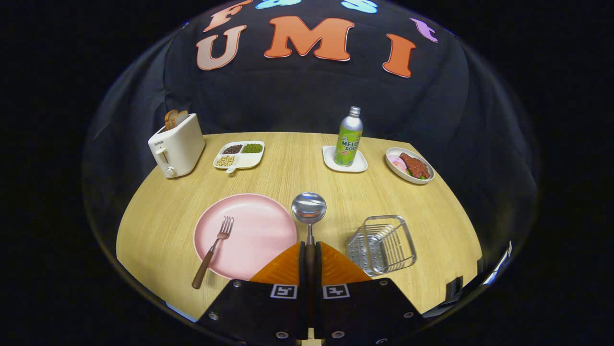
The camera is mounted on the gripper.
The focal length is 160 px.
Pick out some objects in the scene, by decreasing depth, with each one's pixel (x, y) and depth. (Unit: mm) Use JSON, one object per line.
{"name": "white divided dish", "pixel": [360, 164], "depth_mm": 464}
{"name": "brown cooked meat", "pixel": [417, 168], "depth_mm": 431}
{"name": "white divided dish", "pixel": [242, 161], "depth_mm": 425}
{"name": "green soda bottle", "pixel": [351, 127], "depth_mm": 360}
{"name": "pink plate", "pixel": [263, 228], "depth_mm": 277}
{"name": "fork with brown handle", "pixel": [226, 227], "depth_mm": 265}
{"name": "metal wire basket", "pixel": [383, 244], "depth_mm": 261}

